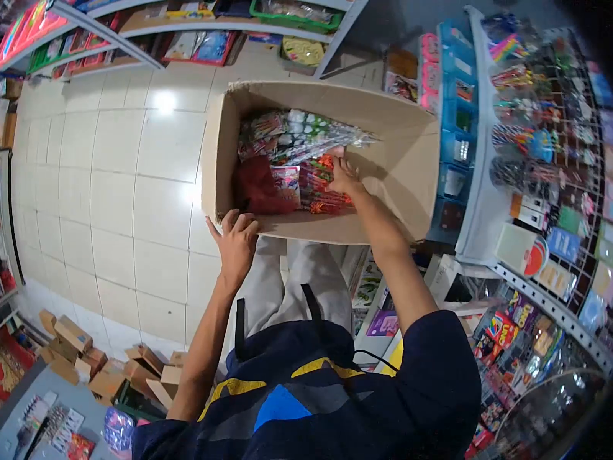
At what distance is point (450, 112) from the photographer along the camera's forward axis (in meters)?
0.596

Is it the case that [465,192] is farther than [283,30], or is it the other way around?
[465,192]

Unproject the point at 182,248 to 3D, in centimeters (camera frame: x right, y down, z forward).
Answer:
(-71.1, 10.4, 122.8)

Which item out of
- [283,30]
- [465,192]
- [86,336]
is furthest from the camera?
[86,336]

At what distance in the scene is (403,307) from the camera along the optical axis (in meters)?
0.285

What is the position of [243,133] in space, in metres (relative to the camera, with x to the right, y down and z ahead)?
(-0.178, -0.281, 0.628)

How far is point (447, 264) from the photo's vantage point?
631 millimetres

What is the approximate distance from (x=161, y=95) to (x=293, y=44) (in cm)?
75.4

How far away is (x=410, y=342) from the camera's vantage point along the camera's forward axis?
239mm

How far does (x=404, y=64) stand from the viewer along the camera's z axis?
3.117 ft

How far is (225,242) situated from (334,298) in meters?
0.344

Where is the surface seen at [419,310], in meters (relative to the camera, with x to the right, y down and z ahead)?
(0.146, 0.100, 0.263)

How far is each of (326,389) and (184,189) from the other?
1211 mm

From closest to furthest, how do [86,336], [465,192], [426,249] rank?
[465,192] → [426,249] → [86,336]

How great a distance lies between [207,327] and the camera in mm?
377

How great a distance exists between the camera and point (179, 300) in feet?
4.314

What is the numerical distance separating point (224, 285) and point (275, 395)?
23.6 cm

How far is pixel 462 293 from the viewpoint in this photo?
1.799 ft

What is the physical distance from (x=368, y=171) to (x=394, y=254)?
507mm

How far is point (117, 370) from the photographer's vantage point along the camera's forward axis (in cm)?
121.8

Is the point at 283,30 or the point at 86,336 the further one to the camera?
the point at 86,336

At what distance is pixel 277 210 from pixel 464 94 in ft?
2.575

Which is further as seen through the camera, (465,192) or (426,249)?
(426,249)
